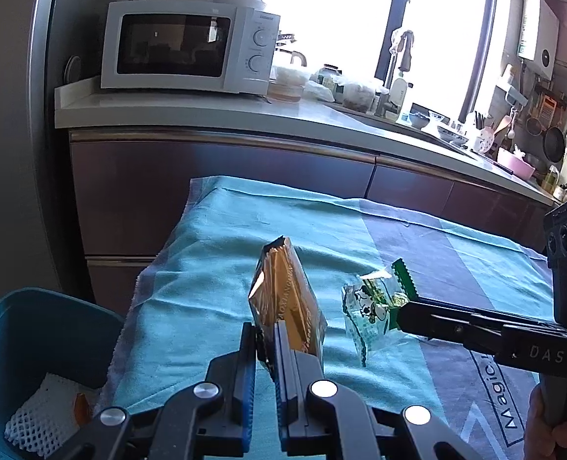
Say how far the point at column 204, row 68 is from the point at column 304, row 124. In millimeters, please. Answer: 310 mm
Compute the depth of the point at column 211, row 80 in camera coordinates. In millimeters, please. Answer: 708 mm
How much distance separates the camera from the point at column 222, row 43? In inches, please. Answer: 26.0 in
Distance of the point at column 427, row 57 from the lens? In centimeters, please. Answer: 134.3 cm
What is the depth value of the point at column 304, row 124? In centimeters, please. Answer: 65.3 cm
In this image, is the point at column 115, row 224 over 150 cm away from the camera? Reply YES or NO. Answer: NO
